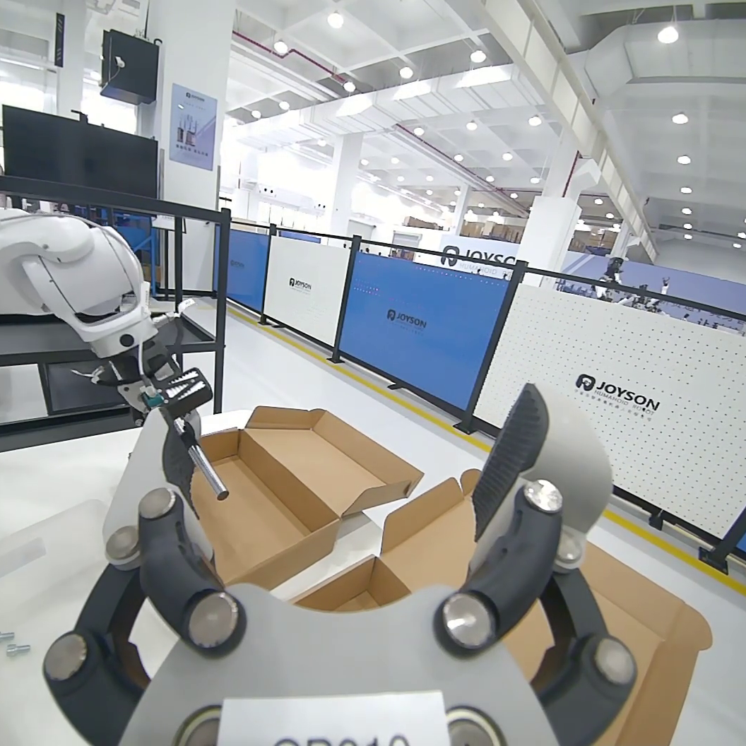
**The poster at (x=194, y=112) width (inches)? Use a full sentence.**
The true width of the poster at (x=194, y=112) is 13.0 inches.

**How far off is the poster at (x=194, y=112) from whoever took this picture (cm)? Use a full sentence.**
Measured from the camera, the poster at (x=194, y=112) is 250.6 centimetres away.

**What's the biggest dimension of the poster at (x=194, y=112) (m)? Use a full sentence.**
A ruler laid along the poster at (x=194, y=112) would read about 0.546 metres.

